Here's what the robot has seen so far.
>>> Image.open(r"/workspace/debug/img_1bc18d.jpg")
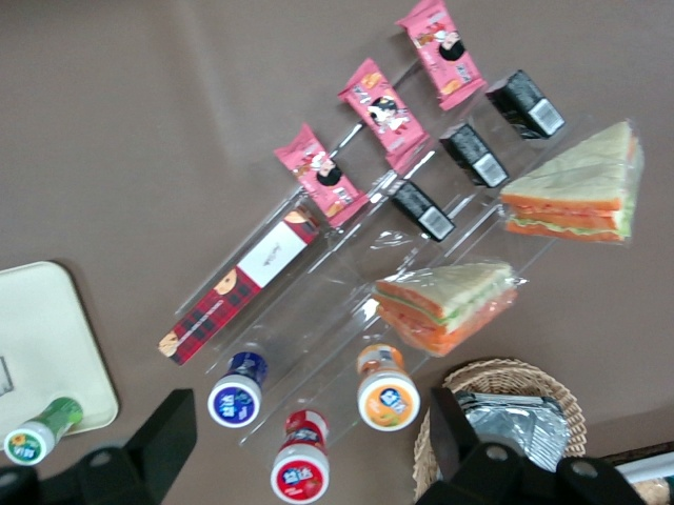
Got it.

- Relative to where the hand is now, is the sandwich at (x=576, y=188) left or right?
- right
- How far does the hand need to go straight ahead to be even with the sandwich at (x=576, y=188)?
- 19.4 cm
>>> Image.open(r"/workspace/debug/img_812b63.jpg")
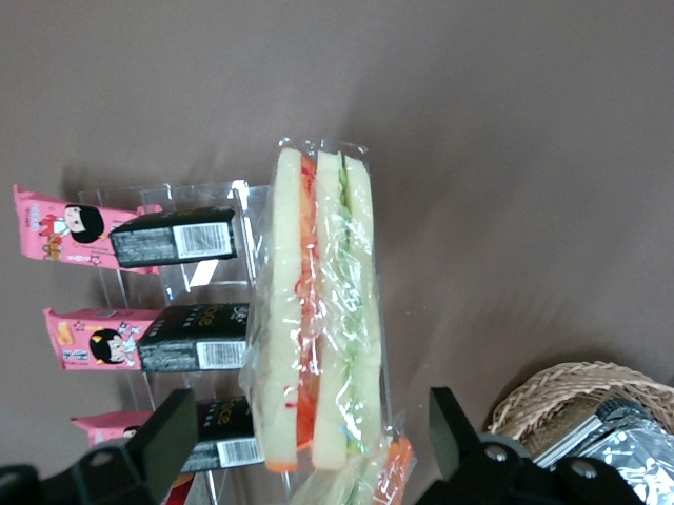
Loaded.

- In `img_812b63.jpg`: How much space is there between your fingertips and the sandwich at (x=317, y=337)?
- 2.1 cm
